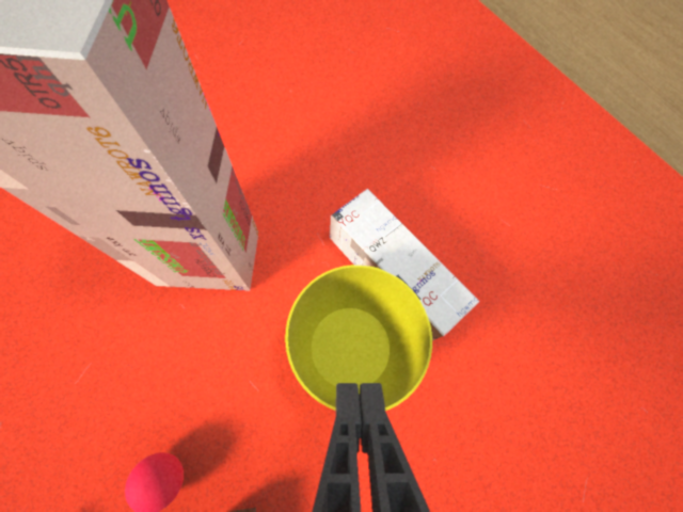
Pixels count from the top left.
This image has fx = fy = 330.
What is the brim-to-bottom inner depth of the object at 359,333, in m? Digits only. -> 0.05
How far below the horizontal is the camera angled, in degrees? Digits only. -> 68
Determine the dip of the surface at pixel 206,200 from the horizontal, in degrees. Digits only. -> 90
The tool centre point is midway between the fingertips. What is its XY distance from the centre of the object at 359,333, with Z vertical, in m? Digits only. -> 0.03
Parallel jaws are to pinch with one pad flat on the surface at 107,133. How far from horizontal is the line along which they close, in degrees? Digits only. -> 0
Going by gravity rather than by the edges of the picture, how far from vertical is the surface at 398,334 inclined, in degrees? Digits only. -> 19
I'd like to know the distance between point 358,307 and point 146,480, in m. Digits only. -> 0.14
